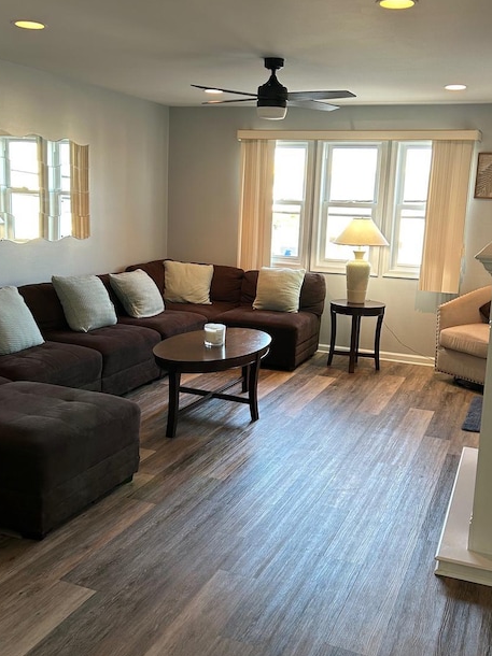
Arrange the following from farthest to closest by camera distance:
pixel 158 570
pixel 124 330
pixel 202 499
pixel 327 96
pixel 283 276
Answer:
pixel 283 276
pixel 124 330
pixel 327 96
pixel 202 499
pixel 158 570

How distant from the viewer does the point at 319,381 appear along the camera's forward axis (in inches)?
226

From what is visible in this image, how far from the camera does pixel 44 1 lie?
3.11 metres

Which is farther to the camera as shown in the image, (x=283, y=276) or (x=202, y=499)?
(x=283, y=276)

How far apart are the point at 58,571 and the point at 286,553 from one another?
96 cm

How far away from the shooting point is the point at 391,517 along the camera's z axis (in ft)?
10.8

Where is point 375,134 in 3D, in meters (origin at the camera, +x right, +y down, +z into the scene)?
(1.20, -1.80, 6.23)

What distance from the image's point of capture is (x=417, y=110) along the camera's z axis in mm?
6107

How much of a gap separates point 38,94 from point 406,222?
3.48 meters

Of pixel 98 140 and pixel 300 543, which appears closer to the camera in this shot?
pixel 300 543

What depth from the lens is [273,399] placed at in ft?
17.0

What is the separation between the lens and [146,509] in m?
3.28

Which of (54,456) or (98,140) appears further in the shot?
(98,140)

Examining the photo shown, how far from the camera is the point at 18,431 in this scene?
9.67 feet

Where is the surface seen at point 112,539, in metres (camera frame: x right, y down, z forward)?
(-0.59, 0.94, 2.99)

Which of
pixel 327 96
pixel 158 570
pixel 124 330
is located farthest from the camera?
pixel 124 330

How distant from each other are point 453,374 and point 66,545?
12.6 feet

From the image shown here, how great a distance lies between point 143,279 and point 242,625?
3.97 metres

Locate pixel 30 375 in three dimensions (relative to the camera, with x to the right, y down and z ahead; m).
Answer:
(-1.31, 0.29, 4.08)

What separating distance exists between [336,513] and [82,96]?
4.11m

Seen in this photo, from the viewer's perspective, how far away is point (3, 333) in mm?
4355

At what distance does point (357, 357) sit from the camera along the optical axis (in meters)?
6.51

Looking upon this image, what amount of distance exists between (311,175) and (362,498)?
156 inches
